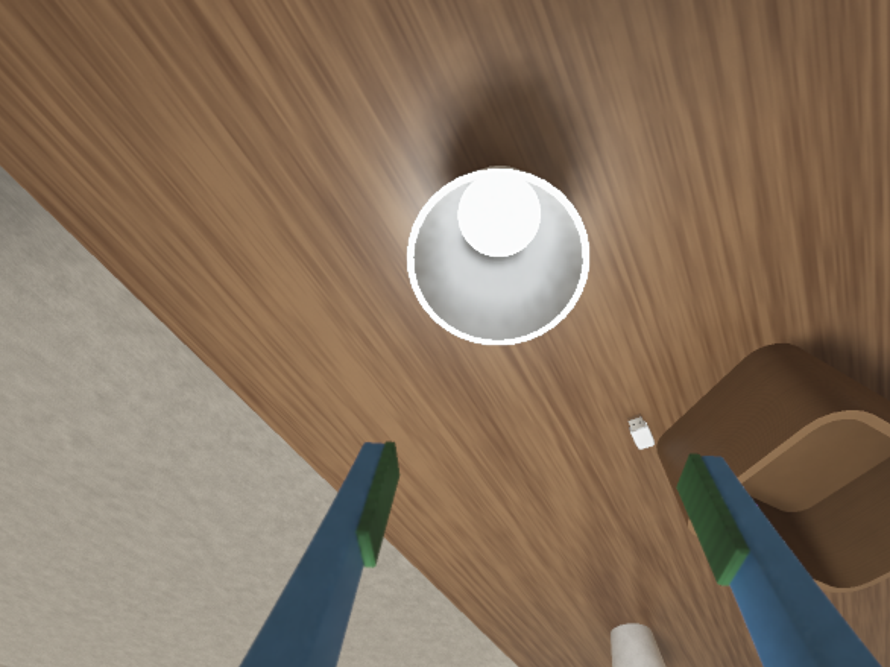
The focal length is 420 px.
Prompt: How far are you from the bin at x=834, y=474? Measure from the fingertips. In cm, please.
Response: About 44.8 cm

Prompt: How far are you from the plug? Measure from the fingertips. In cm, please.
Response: About 30.8 cm

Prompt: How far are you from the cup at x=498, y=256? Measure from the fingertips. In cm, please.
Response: About 22.4 cm

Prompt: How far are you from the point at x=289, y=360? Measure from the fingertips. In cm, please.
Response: About 31.7 cm

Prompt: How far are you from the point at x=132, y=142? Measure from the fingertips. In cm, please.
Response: About 33.4 cm

